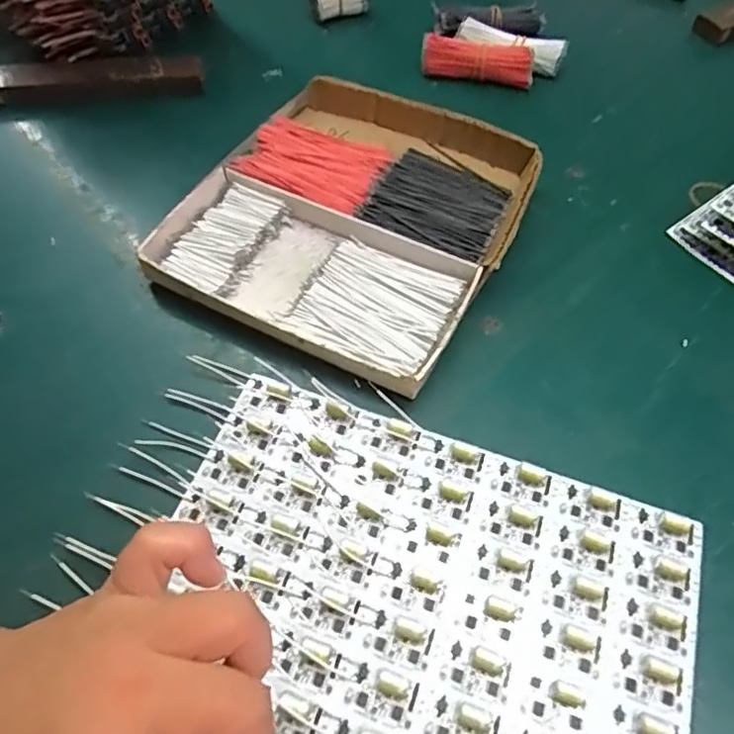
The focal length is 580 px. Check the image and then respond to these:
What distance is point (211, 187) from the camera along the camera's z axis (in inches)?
15.10

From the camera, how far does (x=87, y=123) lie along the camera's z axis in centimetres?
45.7

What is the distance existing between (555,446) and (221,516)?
0.583 feet

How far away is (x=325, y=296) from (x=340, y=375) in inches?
1.98

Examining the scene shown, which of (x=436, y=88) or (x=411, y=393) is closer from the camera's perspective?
(x=411, y=393)

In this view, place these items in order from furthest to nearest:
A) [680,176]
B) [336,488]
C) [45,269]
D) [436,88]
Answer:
1. [436,88]
2. [680,176]
3. [45,269]
4. [336,488]

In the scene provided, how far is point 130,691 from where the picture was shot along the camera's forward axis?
17.4 cm

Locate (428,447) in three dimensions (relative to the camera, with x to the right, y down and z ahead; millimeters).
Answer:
(32, 42, 305)

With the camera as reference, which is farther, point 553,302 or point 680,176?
point 680,176

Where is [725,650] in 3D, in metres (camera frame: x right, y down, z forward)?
(0.159, 0.125, 0.258)

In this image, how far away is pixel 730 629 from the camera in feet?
0.860

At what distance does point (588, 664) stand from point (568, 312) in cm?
19.3

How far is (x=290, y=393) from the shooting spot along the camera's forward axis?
1.049ft

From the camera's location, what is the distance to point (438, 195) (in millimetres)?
386

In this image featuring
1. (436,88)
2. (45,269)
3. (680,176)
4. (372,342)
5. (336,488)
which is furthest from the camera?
(436,88)

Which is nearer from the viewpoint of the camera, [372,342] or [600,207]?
[372,342]

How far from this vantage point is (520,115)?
1.479 feet

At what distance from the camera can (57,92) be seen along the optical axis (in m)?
0.458

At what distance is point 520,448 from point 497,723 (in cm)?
12.9

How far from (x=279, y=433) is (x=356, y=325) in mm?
76

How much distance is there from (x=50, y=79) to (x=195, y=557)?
0.432 metres

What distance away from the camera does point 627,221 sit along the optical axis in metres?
0.393

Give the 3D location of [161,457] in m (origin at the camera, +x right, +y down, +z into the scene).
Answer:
(-0.106, 0.047, 0.300)
